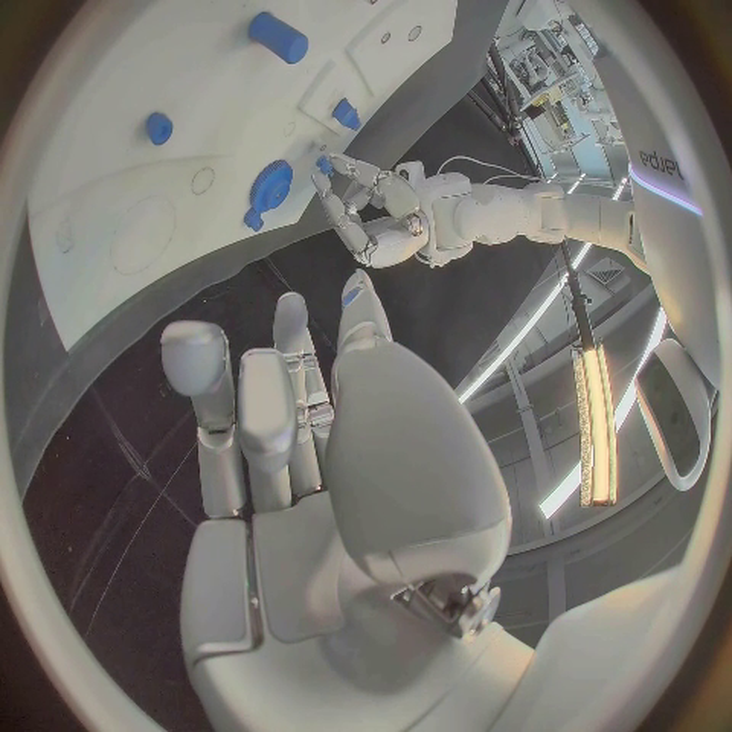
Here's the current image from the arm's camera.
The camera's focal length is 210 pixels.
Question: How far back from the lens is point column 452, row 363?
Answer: 118.5 cm

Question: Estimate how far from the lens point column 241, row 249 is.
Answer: 27.4 cm

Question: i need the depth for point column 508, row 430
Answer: 217.3 cm

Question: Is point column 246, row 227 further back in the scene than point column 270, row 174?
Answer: yes

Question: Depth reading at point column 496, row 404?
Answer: 253.6 cm

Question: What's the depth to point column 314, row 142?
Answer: 20.8 cm

